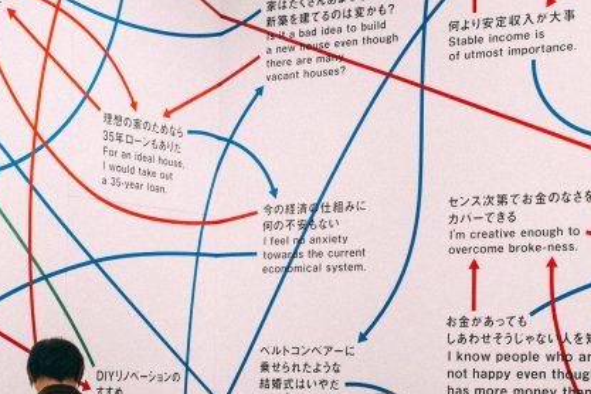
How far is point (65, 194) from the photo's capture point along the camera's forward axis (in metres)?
5.11

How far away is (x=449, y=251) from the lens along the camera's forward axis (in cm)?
520

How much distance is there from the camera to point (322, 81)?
5.58m

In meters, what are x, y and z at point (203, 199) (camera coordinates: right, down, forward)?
(-0.41, 0.01, 5.66)

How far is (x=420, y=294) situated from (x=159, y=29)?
1642 mm

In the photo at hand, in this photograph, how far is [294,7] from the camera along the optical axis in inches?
224

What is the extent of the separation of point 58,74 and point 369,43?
4.41 ft

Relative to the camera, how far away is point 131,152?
538cm

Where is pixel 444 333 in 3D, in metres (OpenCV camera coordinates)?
(0.62, 0.57, 5.15)

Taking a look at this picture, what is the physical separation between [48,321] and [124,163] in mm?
770

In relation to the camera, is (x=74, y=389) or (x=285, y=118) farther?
(x=285, y=118)

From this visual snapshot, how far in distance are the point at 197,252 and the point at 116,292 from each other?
0.49 metres

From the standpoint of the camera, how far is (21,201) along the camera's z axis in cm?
495

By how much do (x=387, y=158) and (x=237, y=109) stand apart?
0.79 m

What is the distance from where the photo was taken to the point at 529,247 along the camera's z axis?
16.5ft

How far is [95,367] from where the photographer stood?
16.9 feet

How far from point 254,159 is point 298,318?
756 millimetres

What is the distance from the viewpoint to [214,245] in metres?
5.66

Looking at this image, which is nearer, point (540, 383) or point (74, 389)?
point (74, 389)

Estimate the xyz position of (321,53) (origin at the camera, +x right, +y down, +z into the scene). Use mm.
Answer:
(114, -639, 5599)
